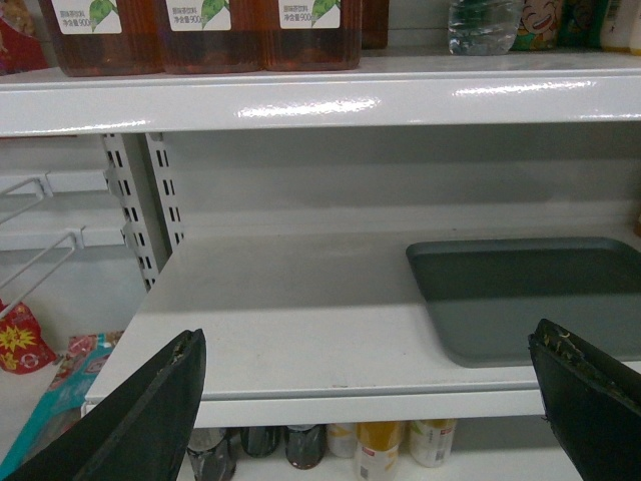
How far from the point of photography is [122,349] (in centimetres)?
46.0

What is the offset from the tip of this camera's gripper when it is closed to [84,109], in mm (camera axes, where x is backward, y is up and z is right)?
(-134, 103, -151)

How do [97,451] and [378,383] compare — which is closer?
[97,451]

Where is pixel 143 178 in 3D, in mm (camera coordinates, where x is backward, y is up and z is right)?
(-645, 110, -299)

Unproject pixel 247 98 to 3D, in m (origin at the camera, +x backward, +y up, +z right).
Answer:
(-0.235, 0.087, -0.048)

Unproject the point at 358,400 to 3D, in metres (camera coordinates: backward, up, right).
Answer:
(-0.399, -0.150, 0.026)

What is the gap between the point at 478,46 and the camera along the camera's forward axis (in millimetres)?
392

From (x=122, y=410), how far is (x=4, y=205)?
72.1 cm

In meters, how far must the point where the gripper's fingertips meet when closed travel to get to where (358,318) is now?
0.402

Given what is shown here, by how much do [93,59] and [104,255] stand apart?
0.475 meters

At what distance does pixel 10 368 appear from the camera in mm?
726

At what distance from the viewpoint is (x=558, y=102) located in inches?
9.68

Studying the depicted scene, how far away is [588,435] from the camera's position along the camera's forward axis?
0.082 m

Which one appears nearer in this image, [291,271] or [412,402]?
[412,402]

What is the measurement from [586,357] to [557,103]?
0.215 meters

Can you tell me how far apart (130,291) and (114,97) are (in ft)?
1.862

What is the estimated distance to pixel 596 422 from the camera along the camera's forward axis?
7.9cm

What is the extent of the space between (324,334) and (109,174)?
0.414 meters

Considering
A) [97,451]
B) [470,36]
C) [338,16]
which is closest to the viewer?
[97,451]

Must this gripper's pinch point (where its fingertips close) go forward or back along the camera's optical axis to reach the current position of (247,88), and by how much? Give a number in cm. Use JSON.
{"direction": "forward", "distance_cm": 13.4}

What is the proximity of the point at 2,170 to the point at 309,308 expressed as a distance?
0.495 metres

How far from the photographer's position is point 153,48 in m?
0.286

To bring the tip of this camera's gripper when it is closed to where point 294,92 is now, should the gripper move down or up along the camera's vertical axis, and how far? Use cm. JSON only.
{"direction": "up", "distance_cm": 11.3}

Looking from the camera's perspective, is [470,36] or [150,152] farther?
[150,152]

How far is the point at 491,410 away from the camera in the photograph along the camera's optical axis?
0.403 m

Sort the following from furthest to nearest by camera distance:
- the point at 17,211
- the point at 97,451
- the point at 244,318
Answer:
the point at 17,211 → the point at 244,318 → the point at 97,451

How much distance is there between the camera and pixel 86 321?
0.739 meters
